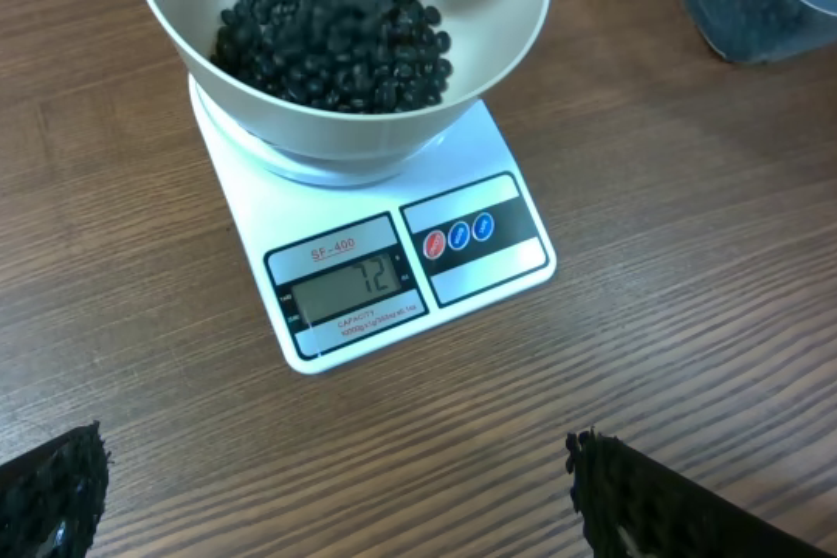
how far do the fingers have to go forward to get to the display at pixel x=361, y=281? 151 millimeters.
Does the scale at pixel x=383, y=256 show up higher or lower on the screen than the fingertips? Higher.
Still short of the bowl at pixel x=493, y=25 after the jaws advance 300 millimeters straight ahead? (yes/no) No.
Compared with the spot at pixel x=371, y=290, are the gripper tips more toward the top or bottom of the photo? Bottom.
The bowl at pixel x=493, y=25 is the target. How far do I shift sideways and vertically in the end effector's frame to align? Right: 67 millimeters and up: 76 millimeters.
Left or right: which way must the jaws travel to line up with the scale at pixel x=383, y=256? Right.
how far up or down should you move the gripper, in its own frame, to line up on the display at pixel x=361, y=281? Down: 37 millimeters.
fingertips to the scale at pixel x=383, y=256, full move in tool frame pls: Right: 16 millimeters, down: 28 millimeters and forward: 160 millimeters.
